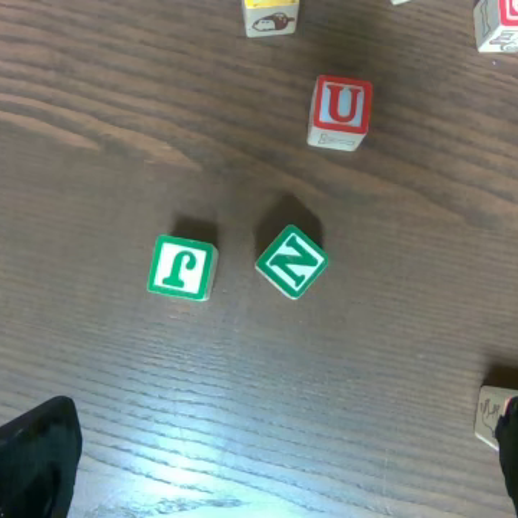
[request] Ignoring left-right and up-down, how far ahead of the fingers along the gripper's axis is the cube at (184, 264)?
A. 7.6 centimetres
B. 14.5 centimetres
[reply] B.
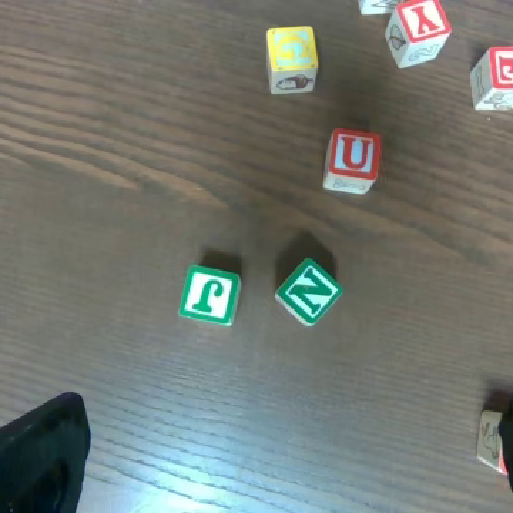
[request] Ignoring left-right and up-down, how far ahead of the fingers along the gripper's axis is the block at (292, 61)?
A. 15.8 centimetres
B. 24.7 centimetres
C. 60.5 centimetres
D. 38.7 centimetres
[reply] B.
